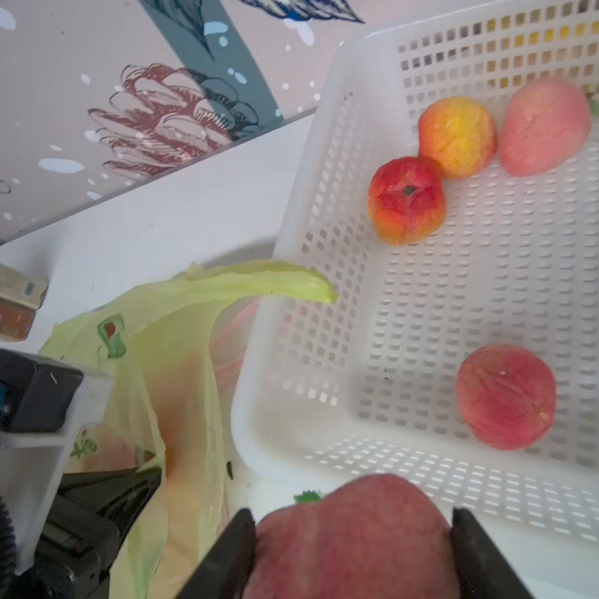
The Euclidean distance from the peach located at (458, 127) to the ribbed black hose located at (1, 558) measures 14 in.
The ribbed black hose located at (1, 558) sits 6 in from the camera.
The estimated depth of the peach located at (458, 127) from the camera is 12 in.
